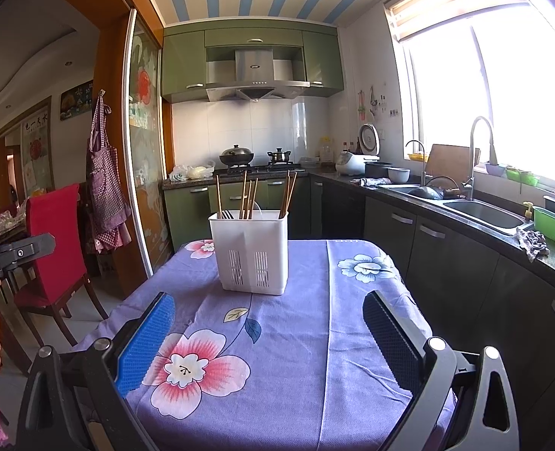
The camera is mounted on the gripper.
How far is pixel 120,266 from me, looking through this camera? approx. 137.9 centimetres
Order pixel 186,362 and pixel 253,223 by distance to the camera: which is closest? pixel 186,362
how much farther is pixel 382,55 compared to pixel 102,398 approx. 136.9 centimetres
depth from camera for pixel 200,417 approx. 19.4 centimetres
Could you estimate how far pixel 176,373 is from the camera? approx. 25.8 centimetres
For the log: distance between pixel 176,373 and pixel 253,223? approx. 27.7 centimetres
